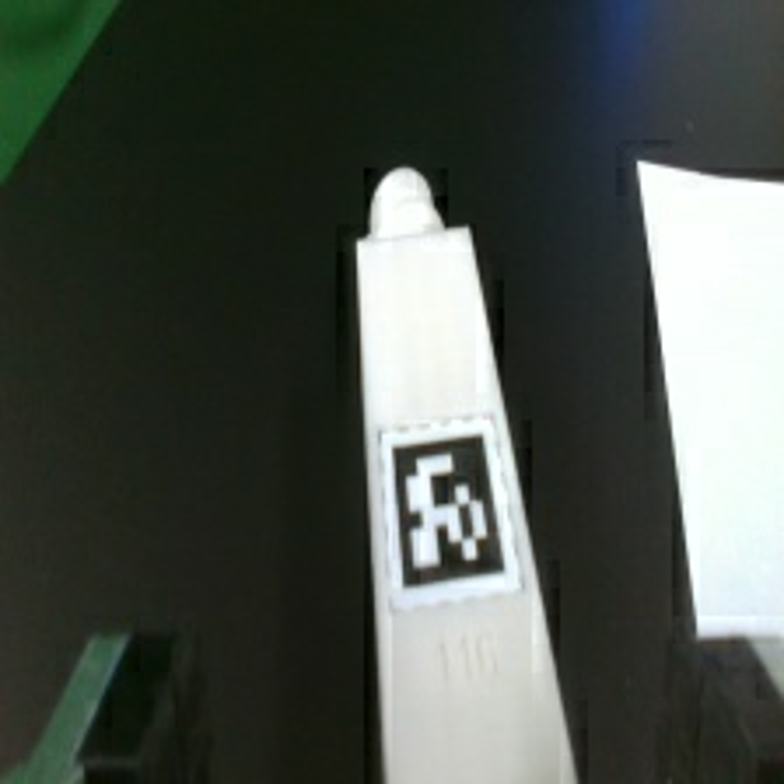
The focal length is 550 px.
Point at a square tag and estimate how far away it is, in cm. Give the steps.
Pixel: (449, 537)
Edge pixels: (388, 520), (506, 503)
Apparent size = √((506 - 388)² + (520 - 503)²) = 119 px
Physical size ≈ 2.3 cm
Distance from the camera = focal length × physical size / apparent size = 550 × 2.3 / 119 = 10.6 cm
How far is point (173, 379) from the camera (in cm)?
16.6
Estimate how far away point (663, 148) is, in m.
0.211
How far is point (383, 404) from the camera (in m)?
0.119
